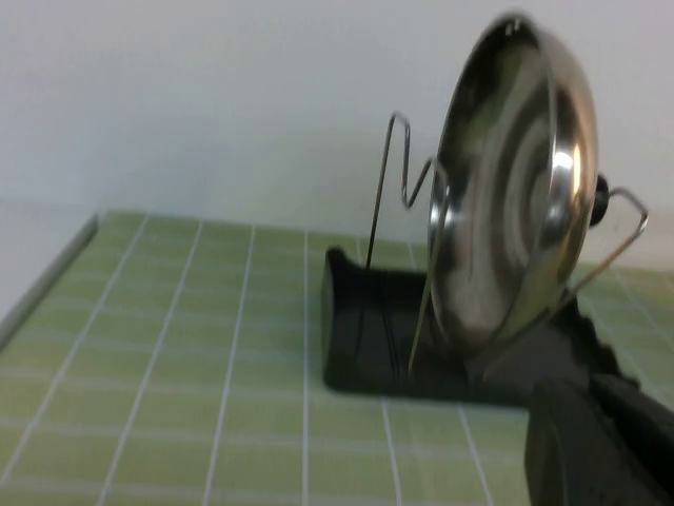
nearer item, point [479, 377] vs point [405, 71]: point [479, 377]
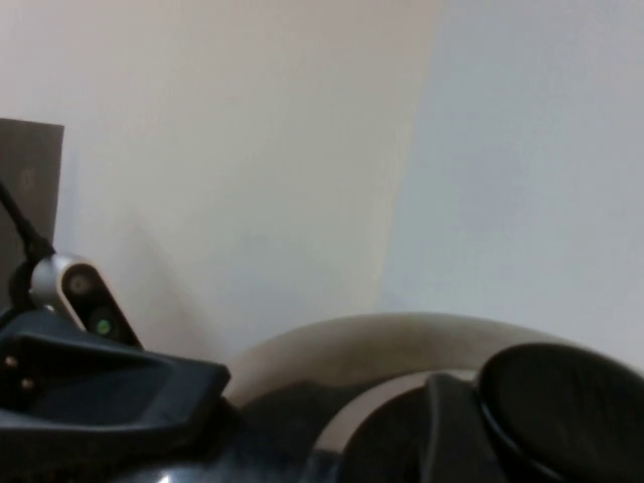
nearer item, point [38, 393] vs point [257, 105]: point [38, 393]
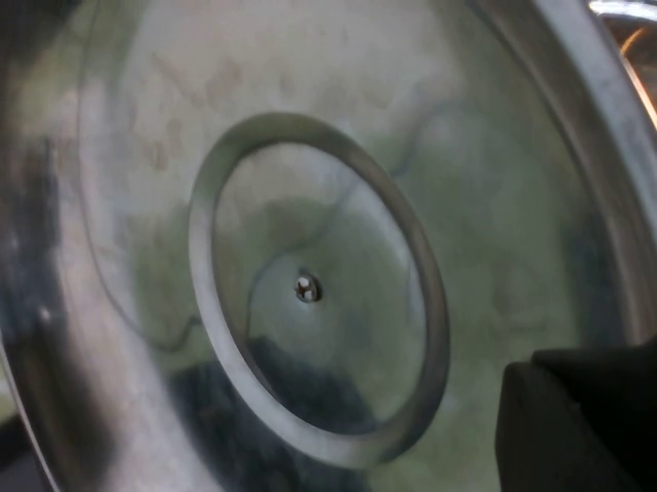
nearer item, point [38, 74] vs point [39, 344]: point [38, 74]
